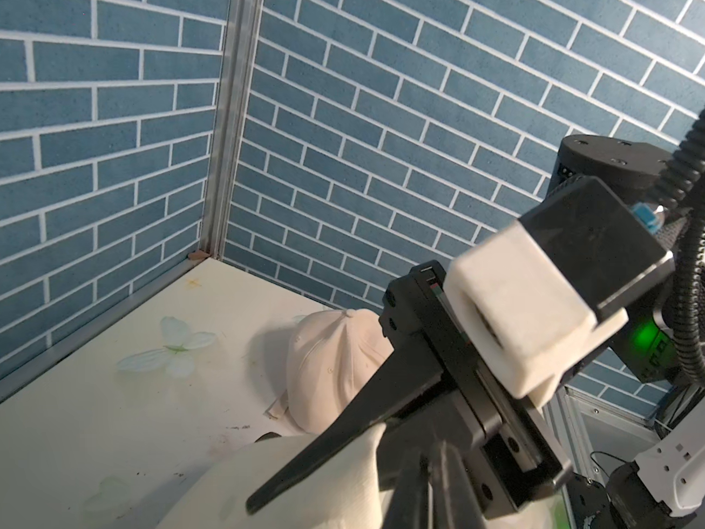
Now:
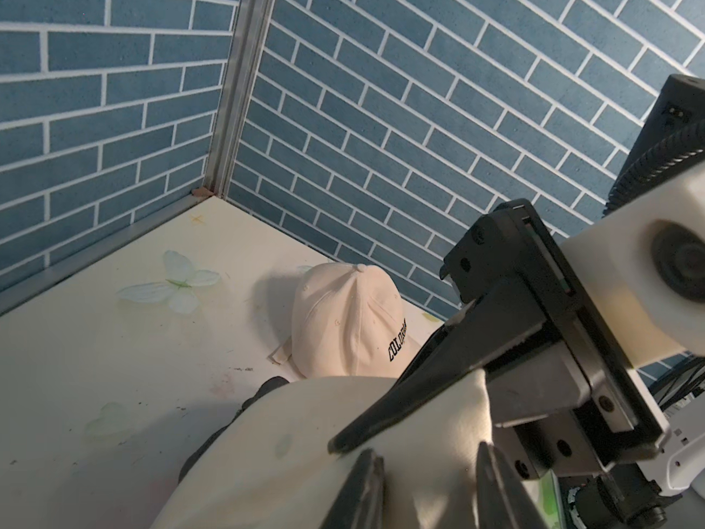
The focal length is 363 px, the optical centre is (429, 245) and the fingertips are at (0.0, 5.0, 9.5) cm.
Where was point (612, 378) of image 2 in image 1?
[516, 419]
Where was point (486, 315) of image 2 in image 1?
[390, 372]
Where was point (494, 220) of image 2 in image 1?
[402, 284]
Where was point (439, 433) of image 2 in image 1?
[337, 486]
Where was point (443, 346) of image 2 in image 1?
[354, 403]
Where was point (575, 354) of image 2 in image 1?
[470, 402]
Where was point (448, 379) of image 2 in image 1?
[350, 435]
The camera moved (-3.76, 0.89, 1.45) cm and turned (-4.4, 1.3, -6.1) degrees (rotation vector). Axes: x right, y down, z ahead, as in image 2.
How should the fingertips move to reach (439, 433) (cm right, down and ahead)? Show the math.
In image 1: (337, 486)
Lens distortion: small
Corrected for the turn = (337, 486) rotated by (4.4, -1.3, 6.1) degrees = (310, 438)
Parallax in x = 310 − 439 = -129 px
Pixels from centre = 310 − 429 = -119 px
Depth = (focal length × move right − pixels from centre × move ahead) ÷ parallax = (363 × (-3.76) − (-119) × 1.45) ÷ (-129) = (-1364.88 − (-172.55)) ÷ (-129) = -1192.33 ÷ (-129) = 9.2 cm
Right of the camera ≈ 0.2 cm
Down from the camera ≈ 4.5 cm
Offset = (right, down, depth) − fingertips = (0.2, 4.5, 9.2) − (0.0, 5.0, 9.5) = (0.2, -0.5, -0.3) cm
Would closing now pinch that exact spot? yes
